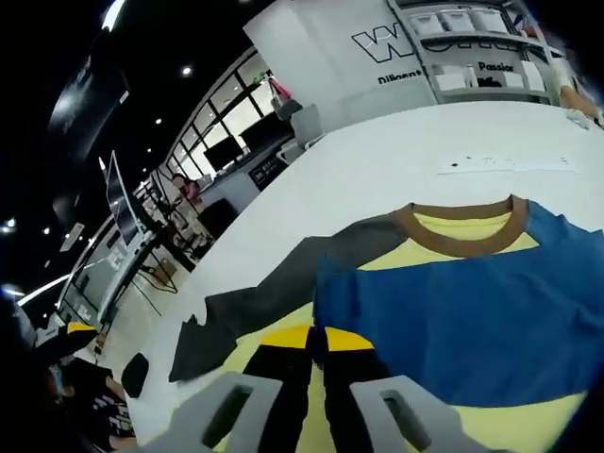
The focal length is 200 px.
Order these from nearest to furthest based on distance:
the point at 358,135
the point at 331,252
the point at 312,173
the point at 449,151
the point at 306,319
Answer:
the point at 306,319 < the point at 331,252 < the point at 449,151 < the point at 312,173 < the point at 358,135

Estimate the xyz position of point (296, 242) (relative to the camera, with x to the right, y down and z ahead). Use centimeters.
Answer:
(-2.3, 0.8, 26.6)

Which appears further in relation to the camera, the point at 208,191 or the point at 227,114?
the point at 227,114

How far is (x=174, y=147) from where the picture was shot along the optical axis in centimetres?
416.0

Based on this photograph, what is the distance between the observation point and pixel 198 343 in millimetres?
183

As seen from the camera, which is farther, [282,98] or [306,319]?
[282,98]

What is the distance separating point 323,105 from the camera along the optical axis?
1977mm

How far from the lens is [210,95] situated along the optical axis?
2.85 m

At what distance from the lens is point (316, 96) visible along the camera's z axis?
1.92 metres

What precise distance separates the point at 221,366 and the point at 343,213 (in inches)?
9.36

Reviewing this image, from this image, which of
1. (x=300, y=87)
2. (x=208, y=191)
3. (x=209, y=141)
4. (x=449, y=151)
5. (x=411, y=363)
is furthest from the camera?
(x=209, y=141)

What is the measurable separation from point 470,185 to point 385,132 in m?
0.38

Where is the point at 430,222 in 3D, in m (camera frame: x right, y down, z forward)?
(0.113, -0.014, 0.169)

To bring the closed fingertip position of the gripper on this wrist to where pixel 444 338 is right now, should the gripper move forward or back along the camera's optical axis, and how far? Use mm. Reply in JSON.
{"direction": "back", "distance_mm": 36}

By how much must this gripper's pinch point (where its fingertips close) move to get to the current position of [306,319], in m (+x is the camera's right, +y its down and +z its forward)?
(-0.018, 0.015, 0.030)

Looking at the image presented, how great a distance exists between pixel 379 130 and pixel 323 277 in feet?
1.75

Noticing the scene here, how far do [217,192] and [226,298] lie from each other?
2289 mm

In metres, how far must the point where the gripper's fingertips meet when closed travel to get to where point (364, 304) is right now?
0.03

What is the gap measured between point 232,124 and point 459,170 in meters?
4.17

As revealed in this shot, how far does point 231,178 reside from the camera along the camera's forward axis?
1.91 meters

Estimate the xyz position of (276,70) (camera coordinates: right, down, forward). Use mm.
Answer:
(-448, -2009, 1747)

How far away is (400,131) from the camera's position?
43.3cm

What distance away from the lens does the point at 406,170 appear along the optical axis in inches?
10.71

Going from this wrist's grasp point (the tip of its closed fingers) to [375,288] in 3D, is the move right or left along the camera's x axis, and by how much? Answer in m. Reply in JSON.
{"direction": "right", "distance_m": 0.037}

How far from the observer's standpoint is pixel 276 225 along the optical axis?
33.6 cm

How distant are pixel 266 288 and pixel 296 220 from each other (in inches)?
5.57
